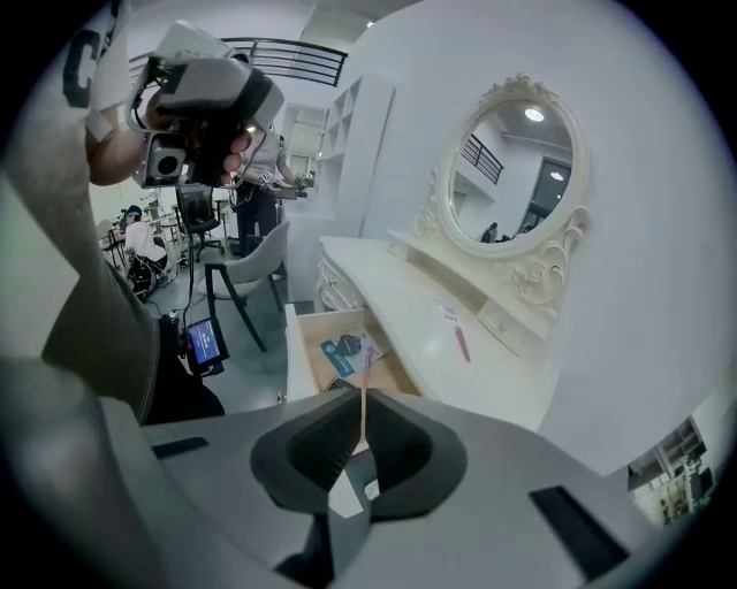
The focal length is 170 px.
> For the spot at pixel (438, 227) and the spot at pixel (279, 365), which is farther from the camera?
A) the spot at pixel (438, 227) B) the spot at pixel (279, 365)
B) the spot at pixel (279, 365)
> For the spot at pixel (302, 362) and the spot at pixel (378, 205), which is farther from the camera?
A) the spot at pixel (378, 205) B) the spot at pixel (302, 362)
A) the spot at pixel (378, 205)
> For the spot at pixel (318, 287) and the spot at pixel (431, 217), which is farther from the camera?
A) the spot at pixel (431, 217) B) the spot at pixel (318, 287)
B) the spot at pixel (318, 287)
> How far is the spot at pixel (320, 261) from me, looking through this camera?
A) 82.3cm B) 199.5cm C) 128.2cm D) 52.9cm
A) 82.3cm
